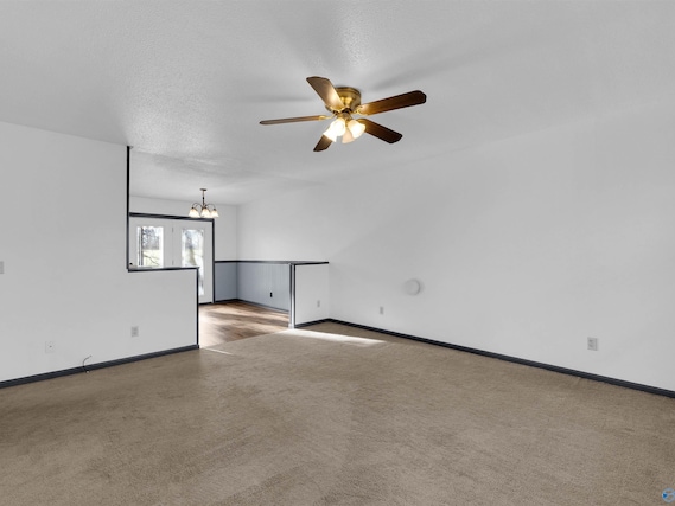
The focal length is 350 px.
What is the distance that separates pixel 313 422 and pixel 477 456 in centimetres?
108

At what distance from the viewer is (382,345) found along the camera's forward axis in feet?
14.8

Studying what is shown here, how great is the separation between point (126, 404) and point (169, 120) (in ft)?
8.09

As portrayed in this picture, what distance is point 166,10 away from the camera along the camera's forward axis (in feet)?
5.60

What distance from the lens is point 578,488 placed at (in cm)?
181

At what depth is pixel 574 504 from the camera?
1702 millimetres

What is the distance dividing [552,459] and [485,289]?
220cm

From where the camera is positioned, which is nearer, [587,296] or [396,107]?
[396,107]

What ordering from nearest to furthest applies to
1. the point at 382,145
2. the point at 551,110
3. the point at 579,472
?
the point at 579,472 < the point at 551,110 < the point at 382,145

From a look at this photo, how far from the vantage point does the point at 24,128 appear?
10.4ft

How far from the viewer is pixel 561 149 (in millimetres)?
3485

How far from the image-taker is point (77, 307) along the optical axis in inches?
137

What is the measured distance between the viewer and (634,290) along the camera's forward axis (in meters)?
3.11

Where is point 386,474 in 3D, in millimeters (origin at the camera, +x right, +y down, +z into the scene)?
(266, 1224, 1918)

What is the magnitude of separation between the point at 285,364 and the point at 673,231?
372 cm

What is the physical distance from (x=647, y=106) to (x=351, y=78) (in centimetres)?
263

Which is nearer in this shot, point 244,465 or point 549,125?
point 244,465

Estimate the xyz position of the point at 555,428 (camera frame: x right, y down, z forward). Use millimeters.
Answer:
(1505, 1213, 2425)

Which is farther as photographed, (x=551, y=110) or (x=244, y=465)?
(x=551, y=110)

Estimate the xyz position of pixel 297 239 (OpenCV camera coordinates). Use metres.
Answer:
(-0.80, -0.25, 6.80)

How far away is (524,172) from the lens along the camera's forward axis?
375cm

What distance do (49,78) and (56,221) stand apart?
5.11 ft

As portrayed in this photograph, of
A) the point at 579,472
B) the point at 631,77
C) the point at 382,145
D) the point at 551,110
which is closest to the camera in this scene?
the point at 579,472
